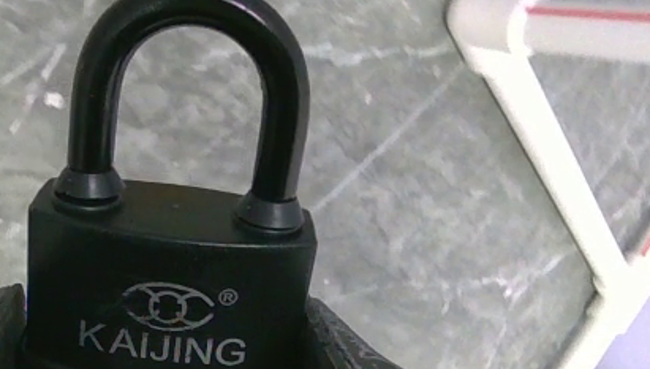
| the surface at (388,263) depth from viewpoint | 44.2 cm |
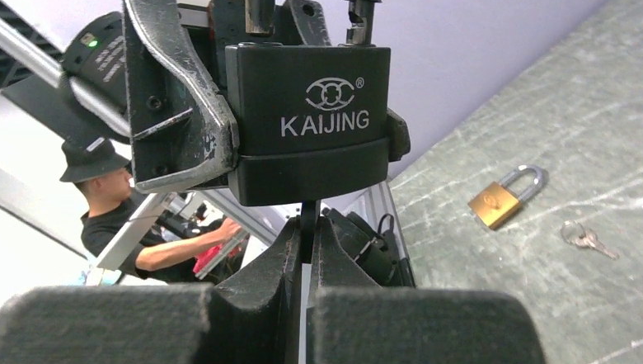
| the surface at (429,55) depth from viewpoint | 68.5 cm |
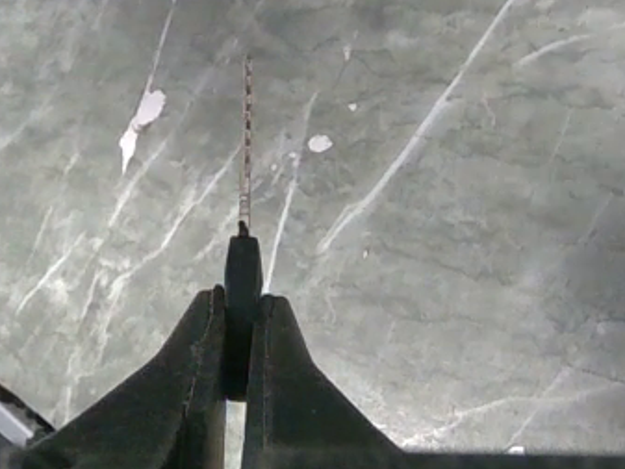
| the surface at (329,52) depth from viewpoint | 24.6 cm |
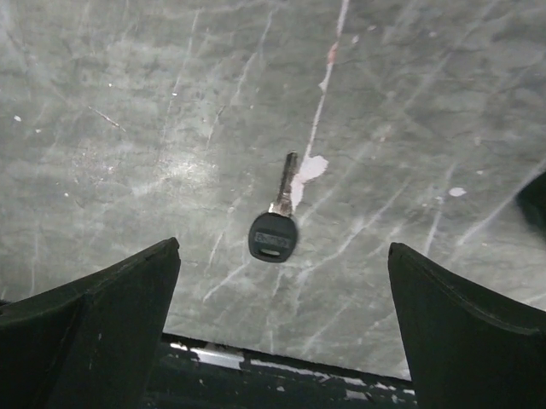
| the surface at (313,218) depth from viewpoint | 20.6 cm |
